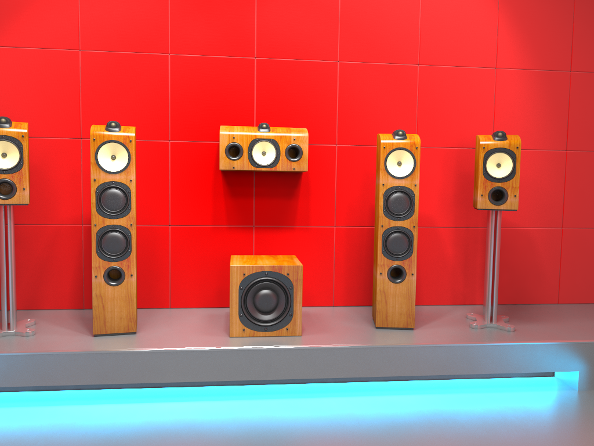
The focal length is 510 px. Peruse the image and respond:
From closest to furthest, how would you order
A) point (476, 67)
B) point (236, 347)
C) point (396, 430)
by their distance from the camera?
point (396, 430) → point (236, 347) → point (476, 67)

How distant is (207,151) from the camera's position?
3056 mm

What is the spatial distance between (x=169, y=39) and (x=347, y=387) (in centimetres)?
217

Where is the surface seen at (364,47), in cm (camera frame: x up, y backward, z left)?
(106, -311, -41)

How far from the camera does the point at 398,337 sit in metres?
2.58

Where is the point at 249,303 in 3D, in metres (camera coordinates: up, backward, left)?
(-0.40, -2.54, 0.23)

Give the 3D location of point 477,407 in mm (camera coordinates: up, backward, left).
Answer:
(-846, -2356, -828)

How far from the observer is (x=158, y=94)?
3.00 metres

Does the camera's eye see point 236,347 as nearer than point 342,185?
Yes

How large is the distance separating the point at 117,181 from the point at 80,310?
982 millimetres

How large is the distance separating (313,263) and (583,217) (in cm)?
180

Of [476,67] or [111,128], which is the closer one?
[111,128]

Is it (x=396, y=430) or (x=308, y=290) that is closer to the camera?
(x=396, y=430)

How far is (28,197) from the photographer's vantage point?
2.47 m

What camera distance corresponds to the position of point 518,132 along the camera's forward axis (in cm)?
326

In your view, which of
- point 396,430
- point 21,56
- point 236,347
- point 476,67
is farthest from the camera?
point 476,67

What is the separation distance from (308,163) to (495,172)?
1.06 meters

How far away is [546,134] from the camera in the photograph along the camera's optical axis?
10.8 ft

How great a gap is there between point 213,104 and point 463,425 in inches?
84.4

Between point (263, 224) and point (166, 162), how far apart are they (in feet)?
2.22

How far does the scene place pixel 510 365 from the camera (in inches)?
99.3

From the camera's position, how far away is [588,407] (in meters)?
2.38

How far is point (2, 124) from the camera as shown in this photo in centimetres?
241
